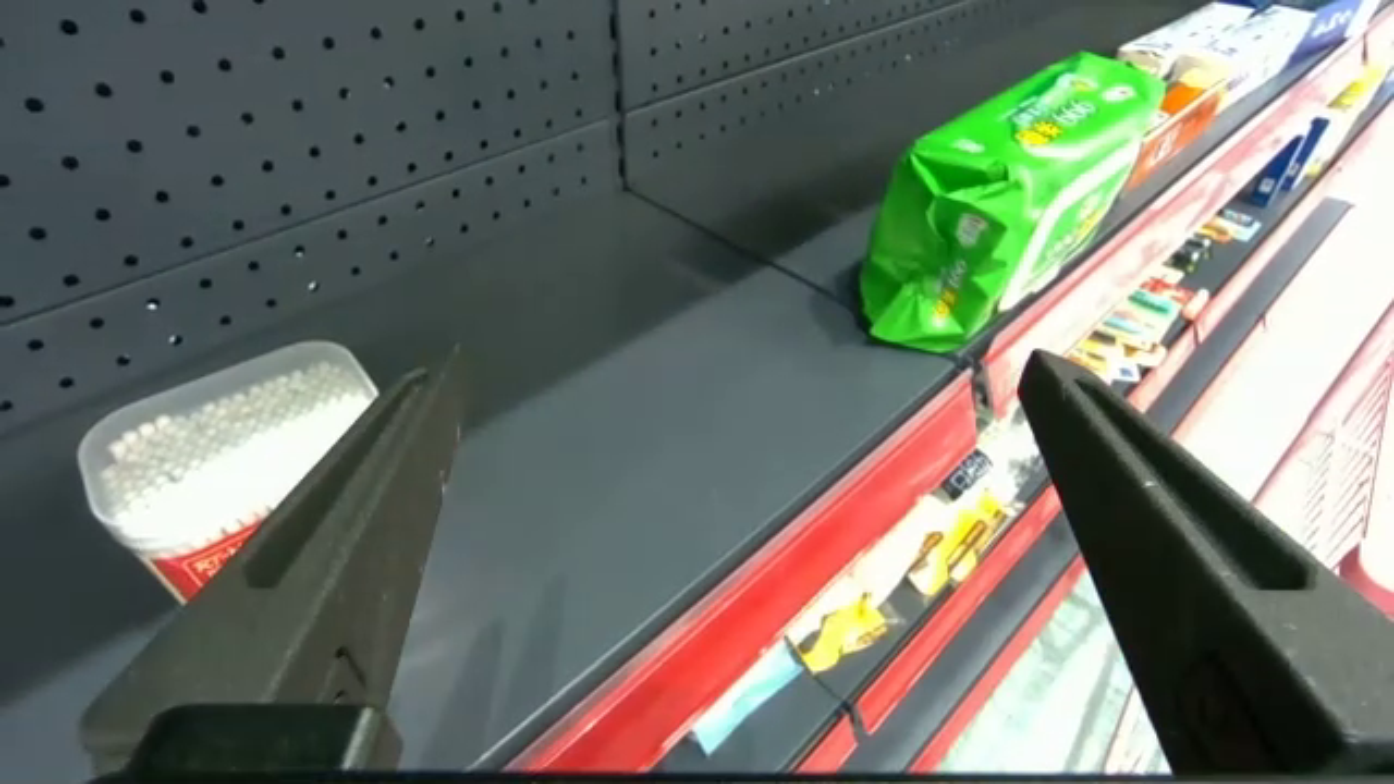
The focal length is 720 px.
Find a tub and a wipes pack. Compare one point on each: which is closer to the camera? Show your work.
Tub: pixel (218, 456), depth ≈ 24.5 cm
Wipes pack: pixel (1000, 194), depth ≈ 31.8 cm
Comparison: 24.5 < 31.8
Answer: tub
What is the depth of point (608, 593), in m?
0.292
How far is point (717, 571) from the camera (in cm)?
29.8
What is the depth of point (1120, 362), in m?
0.974
